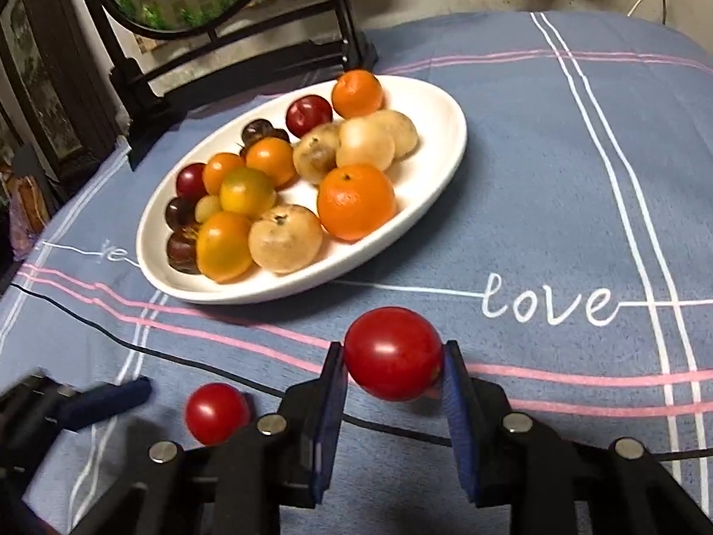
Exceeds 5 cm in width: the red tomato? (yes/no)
no

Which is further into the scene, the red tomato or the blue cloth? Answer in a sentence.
Between the red tomato and the blue cloth, the object deeper in the scene is the blue cloth.

